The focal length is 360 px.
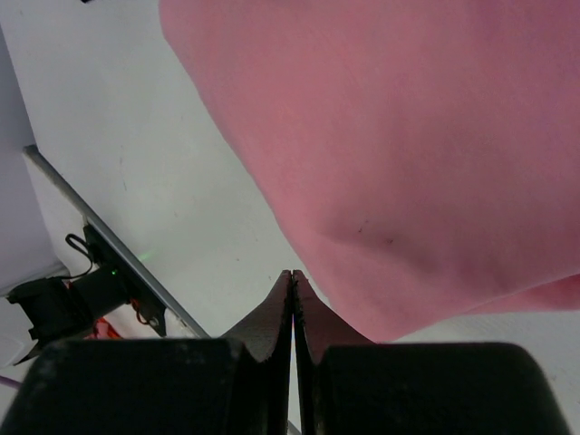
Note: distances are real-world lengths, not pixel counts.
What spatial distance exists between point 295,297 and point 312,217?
77 millimetres

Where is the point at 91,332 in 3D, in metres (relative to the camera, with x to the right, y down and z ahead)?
(-0.271, 0.143, 0.464)

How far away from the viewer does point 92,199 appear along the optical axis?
1.591 feet

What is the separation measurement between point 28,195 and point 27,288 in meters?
0.307

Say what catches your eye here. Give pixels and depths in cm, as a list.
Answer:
- t-shirt [407, 136]: 13.5 cm

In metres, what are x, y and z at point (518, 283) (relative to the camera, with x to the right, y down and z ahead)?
(0.082, 0.022, 0.130)

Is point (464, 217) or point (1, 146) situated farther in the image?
point (1, 146)

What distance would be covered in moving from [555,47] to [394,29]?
4.9 cm

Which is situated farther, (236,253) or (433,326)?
(236,253)

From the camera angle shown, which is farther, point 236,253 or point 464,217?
point 236,253

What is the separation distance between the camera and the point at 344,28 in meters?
0.136

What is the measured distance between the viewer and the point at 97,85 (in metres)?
0.333

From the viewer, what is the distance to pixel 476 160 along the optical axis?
12.3 cm

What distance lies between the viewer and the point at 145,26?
24.7 cm

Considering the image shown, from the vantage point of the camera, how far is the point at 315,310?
98mm

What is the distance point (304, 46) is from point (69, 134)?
0.406 m

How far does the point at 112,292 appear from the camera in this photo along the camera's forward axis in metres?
0.486

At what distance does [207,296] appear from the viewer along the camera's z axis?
0.375 meters
